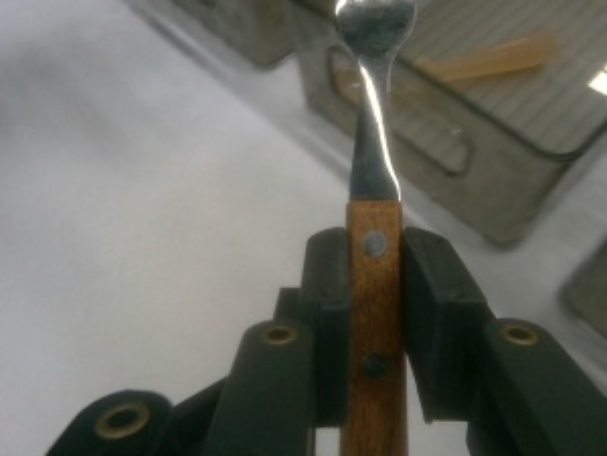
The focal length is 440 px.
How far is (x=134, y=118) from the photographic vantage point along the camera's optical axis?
28.5 cm

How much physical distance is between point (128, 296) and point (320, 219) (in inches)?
4.11

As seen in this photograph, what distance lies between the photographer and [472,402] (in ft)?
0.232

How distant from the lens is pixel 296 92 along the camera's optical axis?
276 mm

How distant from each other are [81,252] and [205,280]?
0.240 feet

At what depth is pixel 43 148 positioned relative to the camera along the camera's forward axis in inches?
11.18

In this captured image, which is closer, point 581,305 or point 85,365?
point 581,305

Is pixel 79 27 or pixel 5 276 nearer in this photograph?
pixel 5 276

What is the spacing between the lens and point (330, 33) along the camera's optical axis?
7.53 inches

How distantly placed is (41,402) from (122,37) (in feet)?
0.802

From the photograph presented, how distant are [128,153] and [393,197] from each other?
0.222 metres

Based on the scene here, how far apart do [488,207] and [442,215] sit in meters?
0.034

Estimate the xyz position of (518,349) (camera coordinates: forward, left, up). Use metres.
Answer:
(0.063, -0.032, -0.018)

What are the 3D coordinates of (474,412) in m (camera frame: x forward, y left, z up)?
(0.070, -0.028, -0.031)

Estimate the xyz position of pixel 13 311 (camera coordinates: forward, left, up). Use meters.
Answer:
(0.233, 0.147, -0.042)

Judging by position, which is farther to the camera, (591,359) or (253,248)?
(253,248)

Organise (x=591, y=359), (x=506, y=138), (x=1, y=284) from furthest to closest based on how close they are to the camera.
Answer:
1. (x=1, y=284)
2. (x=591, y=359)
3. (x=506, y=138)

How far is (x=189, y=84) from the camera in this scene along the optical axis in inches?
11.54

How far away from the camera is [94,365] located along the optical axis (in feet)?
0.698

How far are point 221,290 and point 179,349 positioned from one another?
33 millimetres

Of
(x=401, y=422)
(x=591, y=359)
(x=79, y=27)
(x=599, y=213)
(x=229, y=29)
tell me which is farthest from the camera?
(x=79, y=27)

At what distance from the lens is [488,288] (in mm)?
200

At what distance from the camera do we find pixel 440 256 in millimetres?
85
